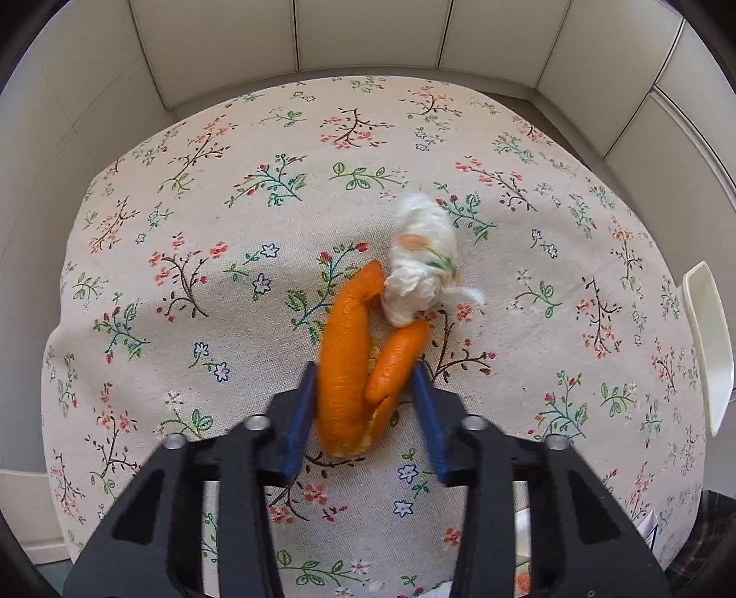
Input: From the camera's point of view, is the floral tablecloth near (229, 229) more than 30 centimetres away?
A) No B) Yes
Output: A
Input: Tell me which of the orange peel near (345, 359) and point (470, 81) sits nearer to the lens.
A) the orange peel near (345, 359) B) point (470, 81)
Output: A
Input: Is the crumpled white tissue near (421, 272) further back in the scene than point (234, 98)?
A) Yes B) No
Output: B
